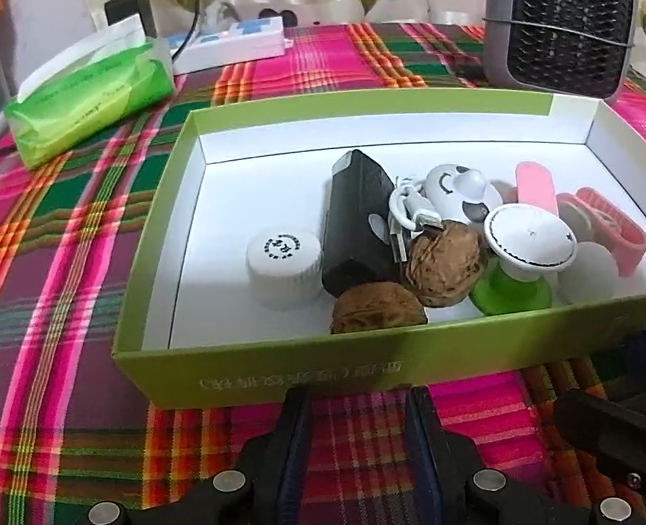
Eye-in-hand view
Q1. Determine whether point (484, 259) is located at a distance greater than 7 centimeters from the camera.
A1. yes

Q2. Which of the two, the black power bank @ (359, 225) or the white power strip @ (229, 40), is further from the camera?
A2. the white power strip

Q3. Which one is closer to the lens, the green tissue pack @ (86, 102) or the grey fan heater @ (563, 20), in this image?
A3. the grey fan heater

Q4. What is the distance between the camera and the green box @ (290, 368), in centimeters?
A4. 11.1 centimeters

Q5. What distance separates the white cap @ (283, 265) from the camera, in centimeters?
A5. 14.4 centimeters

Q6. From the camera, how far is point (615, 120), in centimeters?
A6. 19.0 centimeters

